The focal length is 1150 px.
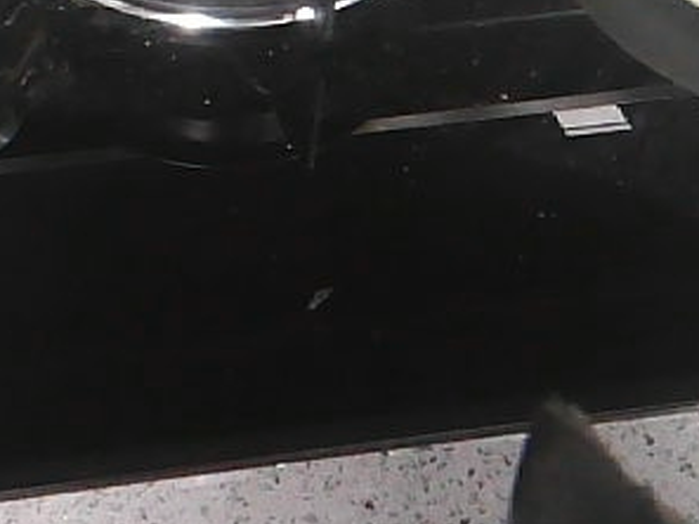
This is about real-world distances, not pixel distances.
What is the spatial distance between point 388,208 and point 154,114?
0.080m

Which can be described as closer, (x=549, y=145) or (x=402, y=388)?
(x=402, y=388)

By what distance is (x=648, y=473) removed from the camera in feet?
1.028

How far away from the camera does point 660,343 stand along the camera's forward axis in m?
0.333

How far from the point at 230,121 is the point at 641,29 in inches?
5.62

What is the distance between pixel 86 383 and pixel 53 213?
5.8cm

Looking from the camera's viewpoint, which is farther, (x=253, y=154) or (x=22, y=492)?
(x=253, y=154)

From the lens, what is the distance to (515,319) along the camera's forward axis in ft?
1.093

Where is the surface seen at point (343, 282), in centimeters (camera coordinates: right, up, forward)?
(-0.2, -0.6, 33.4)

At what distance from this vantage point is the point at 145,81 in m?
0.369

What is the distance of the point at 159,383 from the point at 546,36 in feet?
0.589

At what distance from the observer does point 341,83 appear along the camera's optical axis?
0.376 metres

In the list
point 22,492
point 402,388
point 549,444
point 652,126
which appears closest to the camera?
point 549,444

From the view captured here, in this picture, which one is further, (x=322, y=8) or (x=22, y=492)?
(x=322, y=8)

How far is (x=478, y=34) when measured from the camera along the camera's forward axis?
0.393 m

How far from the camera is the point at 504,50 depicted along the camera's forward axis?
39.0 cm

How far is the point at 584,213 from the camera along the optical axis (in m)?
0.355

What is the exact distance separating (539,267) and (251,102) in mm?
103

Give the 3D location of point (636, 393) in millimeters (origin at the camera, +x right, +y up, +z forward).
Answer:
(77, -35, 325)

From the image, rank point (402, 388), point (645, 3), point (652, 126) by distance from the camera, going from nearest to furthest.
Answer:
point (402, 388) → point (652, 126) → point (645, 3)

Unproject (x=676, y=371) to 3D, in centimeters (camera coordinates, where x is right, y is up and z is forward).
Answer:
(8.8, -3.0, 32.9)

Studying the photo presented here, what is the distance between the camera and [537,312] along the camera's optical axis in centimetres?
33.5

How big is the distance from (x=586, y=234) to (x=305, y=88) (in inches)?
3.88
